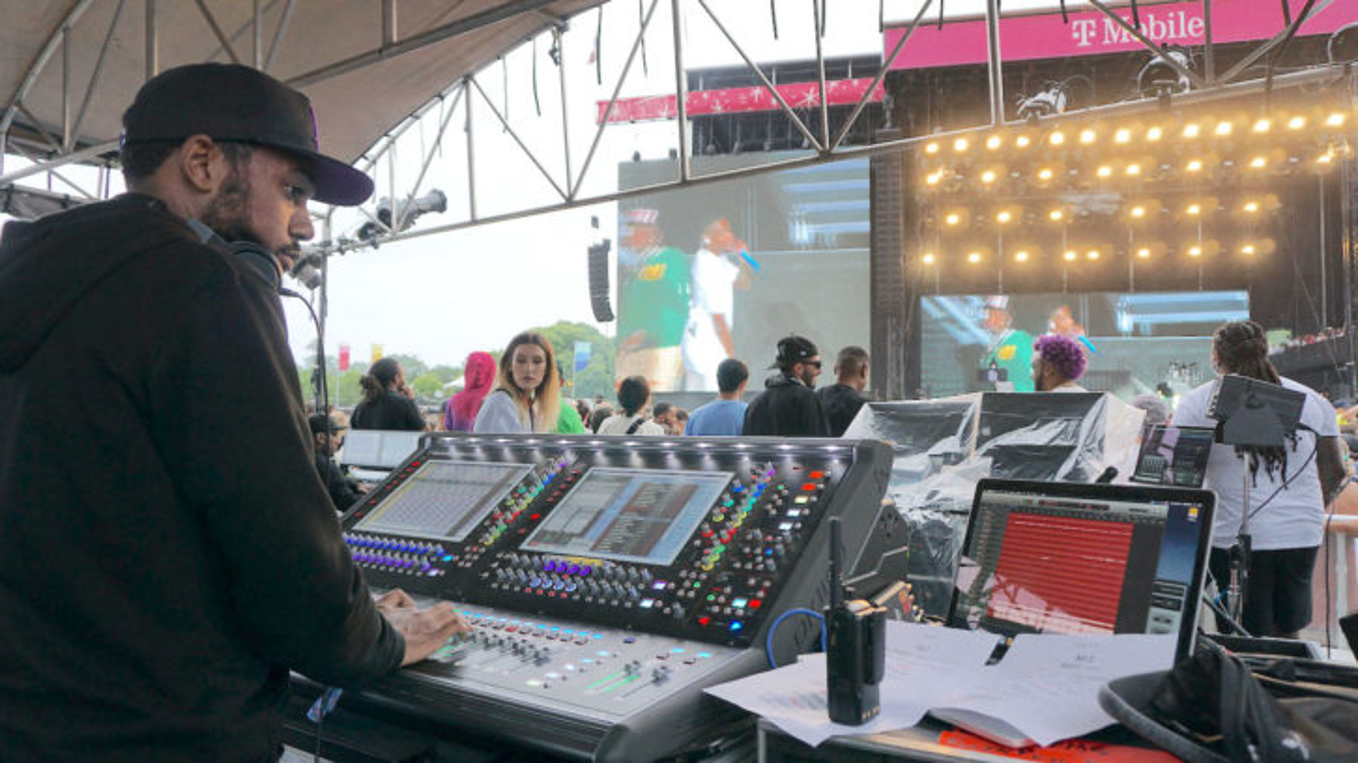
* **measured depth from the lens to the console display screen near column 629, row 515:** 5 feet
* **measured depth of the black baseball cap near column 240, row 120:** 4 feet
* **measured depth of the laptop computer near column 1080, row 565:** 4 feet
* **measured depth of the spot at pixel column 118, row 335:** 4 feet
